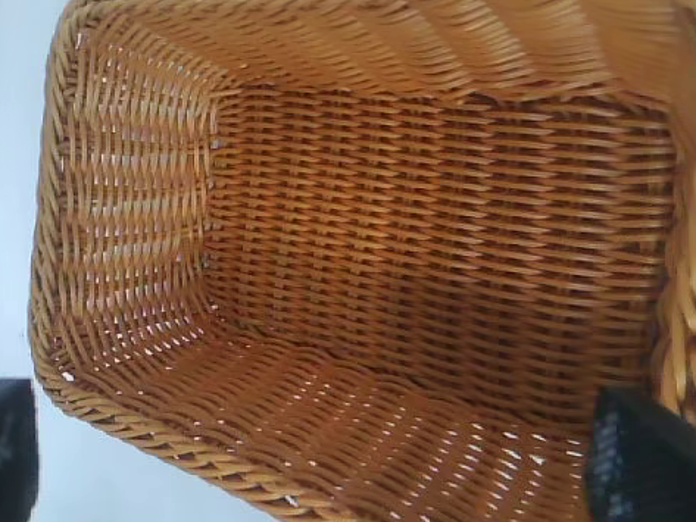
Seen from the camera, the spot at (371,293) lies at a depth of 32.5 cm.
Measured from the camera, the spot at (502,459) is 27.5 cm away.
The camera is separated from the spot at (175,240) by 37.2 cm.
Of the pair the spot at (19,481) and the spot at (59,133), the one farther out is the spot at (59,133).
The scene depth at the spot at (53,309) is 33.8 cm.
The spot at (194,36) has a depth from the camera of 31.7 cm.
